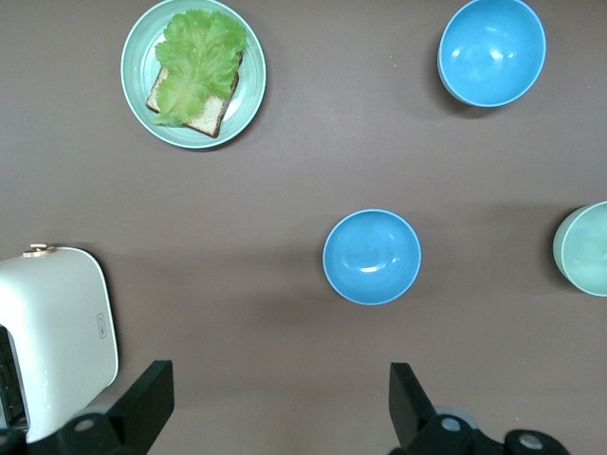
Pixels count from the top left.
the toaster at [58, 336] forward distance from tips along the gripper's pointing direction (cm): 27.0
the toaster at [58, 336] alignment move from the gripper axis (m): 0.291 left, 0.090 down
